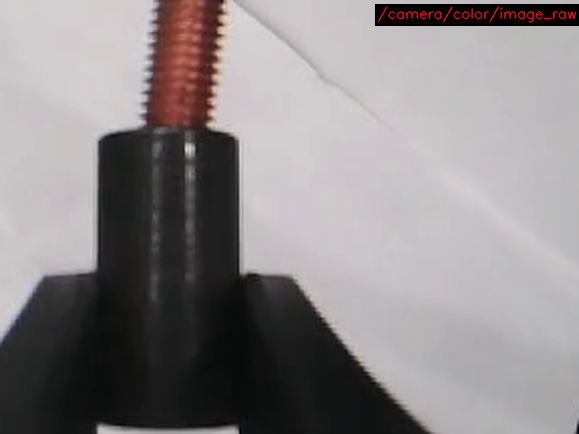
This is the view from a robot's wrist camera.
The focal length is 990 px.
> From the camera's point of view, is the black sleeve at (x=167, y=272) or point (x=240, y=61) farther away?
point (x=240, y=61)
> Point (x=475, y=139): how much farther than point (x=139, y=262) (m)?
0.679
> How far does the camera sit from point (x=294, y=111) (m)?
0.762
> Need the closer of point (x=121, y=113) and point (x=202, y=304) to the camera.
point (x=202, y=304)
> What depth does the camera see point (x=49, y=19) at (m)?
0.686
